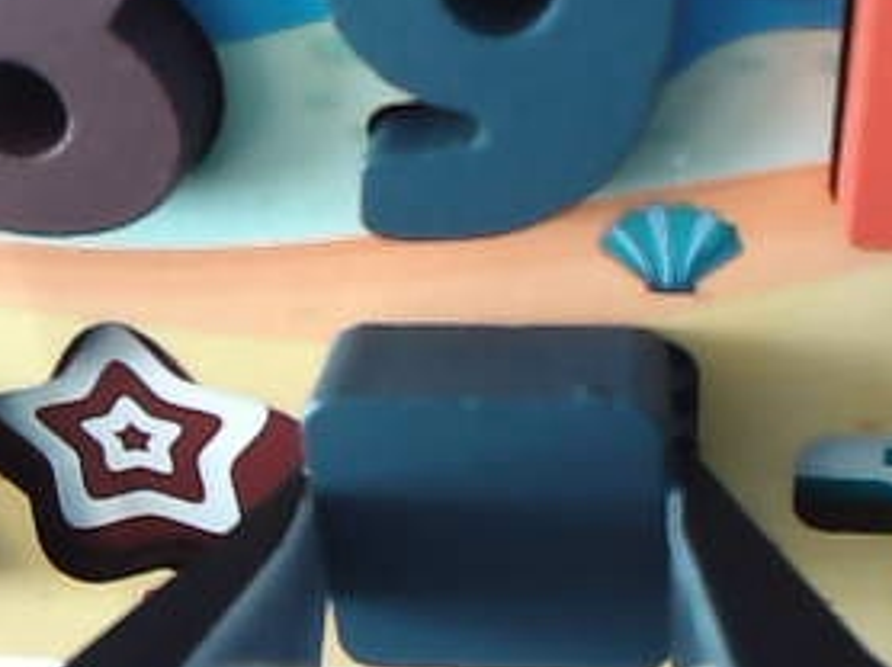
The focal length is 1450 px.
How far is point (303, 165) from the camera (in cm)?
13.0
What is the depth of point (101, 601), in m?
0.160
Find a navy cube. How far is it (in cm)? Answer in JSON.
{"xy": [498, 489], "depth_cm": 12.0}
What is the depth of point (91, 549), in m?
0.159
